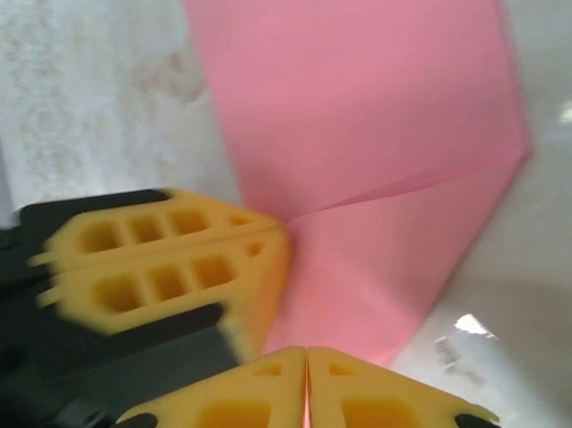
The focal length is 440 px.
How far does point 126,114 lie from the point of view of this shot?
A. 347 millimetres
B. 221 millimetres
B
Depth reading at the paper at 360,95?
A. 182 millimetres
B. 105 millimetres
C. 544 millimetres
D. 315 millimetres
B
What depth would a depth sensor at the camera report for point 180,254?
A. 114 millimetres
B. 58 millimetres
A
Check which of point 45,327 and point 286,55 is farther from the camera.
A. point 286,55
B. point 45,327
A
How far back from the lens is point 476,329?
A. 182 millimetres
B. 94 millimetres
B
How far is point 206,249 from where the picture was taken?
A. 444 millimetres
B. 228 millimetres
C. 117 millimetres
D. 60 millimetres
C
Depth of point 350,142 from the viewer?
A. 111 millimetres
B. 362 millimetres
C. 200 millimetres
A
